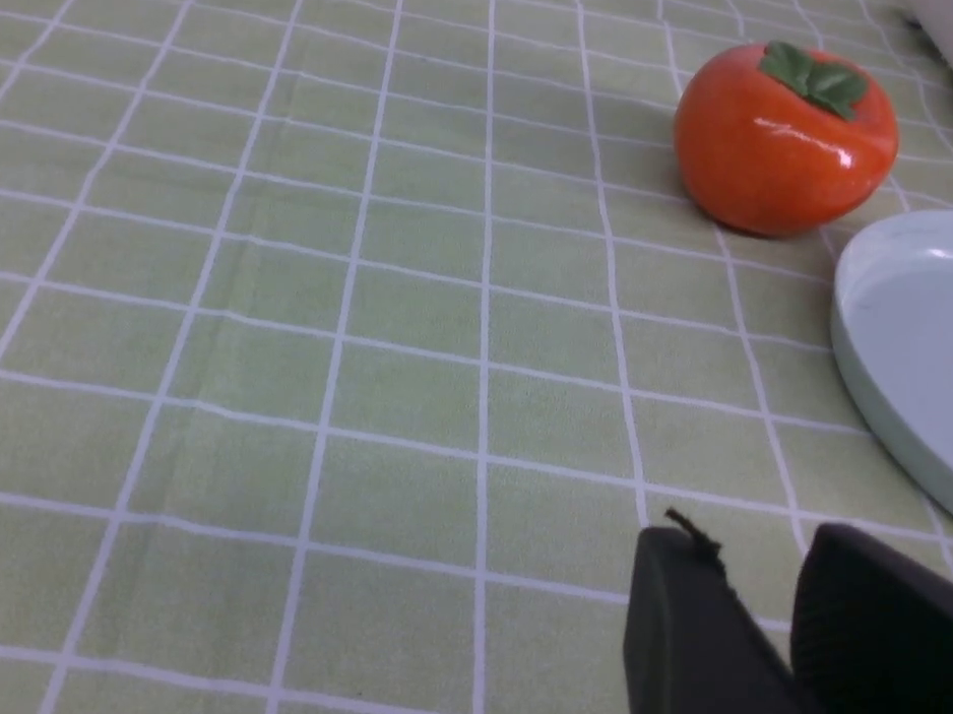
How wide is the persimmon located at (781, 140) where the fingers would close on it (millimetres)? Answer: 76 millimetres
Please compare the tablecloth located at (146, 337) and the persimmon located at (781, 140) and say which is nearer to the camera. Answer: the tablecloth
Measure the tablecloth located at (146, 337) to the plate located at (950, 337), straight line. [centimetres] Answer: 26.9 centimetres
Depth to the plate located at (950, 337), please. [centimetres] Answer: 31.9 centimetres
